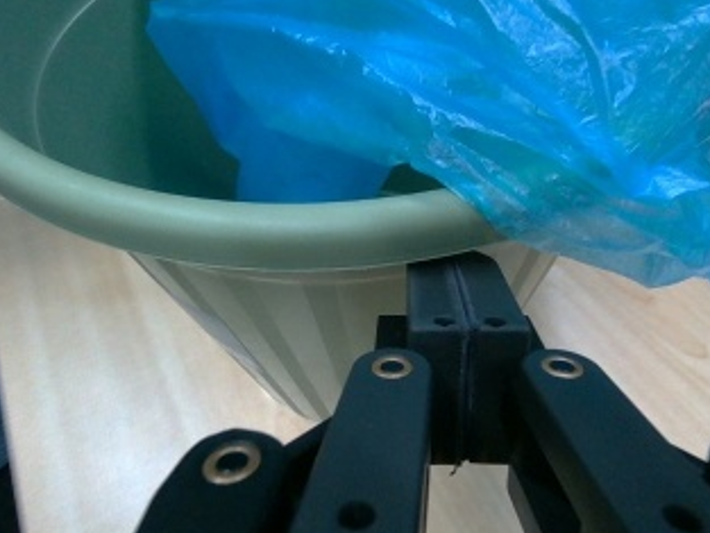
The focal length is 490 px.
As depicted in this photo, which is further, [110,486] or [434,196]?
[110,486]

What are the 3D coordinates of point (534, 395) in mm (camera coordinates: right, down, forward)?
(24, 18, 65)

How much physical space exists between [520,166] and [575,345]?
8.69 inches

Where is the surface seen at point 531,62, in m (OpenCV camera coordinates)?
(0.035, -0.041, 0.095)

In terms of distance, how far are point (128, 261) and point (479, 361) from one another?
30.6 centimetres

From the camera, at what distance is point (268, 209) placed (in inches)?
3.62

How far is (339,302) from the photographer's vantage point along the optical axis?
124 mm

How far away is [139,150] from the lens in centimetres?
22.7

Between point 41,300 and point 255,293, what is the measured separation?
0.860ft

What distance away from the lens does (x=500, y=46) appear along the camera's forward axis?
9.8cm

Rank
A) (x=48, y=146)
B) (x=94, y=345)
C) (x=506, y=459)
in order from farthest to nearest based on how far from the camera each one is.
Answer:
1. (x=94, y=345)
2. (x=48, y=146)
3. (x=506, y=459)

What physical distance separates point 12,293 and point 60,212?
0.902ft

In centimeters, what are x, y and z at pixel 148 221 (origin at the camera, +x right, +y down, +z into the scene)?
(-3.8, -0.8, 9.4)

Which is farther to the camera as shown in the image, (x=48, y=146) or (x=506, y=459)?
(x=48, y=146)

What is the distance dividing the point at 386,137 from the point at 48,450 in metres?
0.26

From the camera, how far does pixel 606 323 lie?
11.07 inches

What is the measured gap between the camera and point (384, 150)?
0.327 feet

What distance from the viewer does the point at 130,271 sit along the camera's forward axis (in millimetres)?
328

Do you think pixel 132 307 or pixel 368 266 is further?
pixel 132 307

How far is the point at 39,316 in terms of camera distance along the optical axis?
12.35 inches

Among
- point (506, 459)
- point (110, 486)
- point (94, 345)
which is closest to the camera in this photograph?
point (506, 459)

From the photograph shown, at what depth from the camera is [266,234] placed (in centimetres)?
9.1

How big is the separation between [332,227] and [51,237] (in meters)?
0.33
